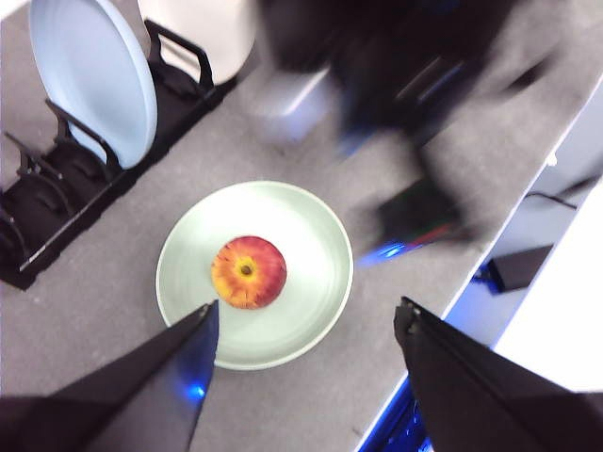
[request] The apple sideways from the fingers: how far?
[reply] 5.4 centimeters to the left
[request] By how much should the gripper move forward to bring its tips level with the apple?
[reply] Roughly 23.2 centimeters
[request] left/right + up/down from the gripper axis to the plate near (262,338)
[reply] 4.5 centimeters to the left, then 17.8 centimeters down
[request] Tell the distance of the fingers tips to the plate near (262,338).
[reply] Roughly 30.2 centimeters
